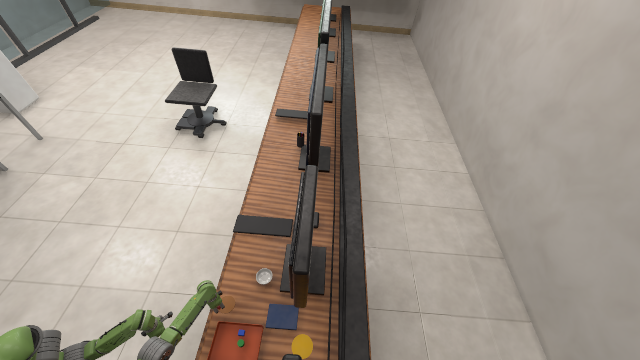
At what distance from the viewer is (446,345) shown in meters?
2.20

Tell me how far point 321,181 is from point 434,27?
15.264 feet

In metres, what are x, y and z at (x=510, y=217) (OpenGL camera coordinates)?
(1.959, -0.386, -2.723)

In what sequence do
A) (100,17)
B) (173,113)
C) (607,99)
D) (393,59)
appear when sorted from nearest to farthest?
(607,99), (173,113), (393,59), (100,17)

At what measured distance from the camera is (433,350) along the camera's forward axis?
7.129ft

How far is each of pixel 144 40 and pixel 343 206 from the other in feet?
19.68

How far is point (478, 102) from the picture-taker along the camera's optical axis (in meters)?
3.46

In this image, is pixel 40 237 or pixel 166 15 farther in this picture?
pixel 166 15

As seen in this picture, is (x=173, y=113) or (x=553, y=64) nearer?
(x=553, y=64)

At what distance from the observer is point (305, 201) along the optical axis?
1.27 m

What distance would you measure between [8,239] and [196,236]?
1.75m

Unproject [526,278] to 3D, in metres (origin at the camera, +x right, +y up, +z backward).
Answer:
(1.918, -0.915, -2.459)

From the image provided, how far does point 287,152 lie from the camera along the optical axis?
249.2 centimetres

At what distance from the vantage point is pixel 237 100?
4.30 meters

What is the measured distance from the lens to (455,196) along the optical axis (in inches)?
128.71

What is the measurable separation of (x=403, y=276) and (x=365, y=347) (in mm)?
1241

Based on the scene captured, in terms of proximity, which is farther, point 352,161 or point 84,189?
point 84,189

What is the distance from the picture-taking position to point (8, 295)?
87.94 inches

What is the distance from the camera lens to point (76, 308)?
2203mm

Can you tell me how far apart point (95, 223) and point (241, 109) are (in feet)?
7.77

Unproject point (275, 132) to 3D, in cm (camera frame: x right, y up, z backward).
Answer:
(-44.9, 47.9, -267.0)

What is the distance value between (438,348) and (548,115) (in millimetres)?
2247

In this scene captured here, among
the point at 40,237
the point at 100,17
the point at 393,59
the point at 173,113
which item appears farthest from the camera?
the point at 100,17
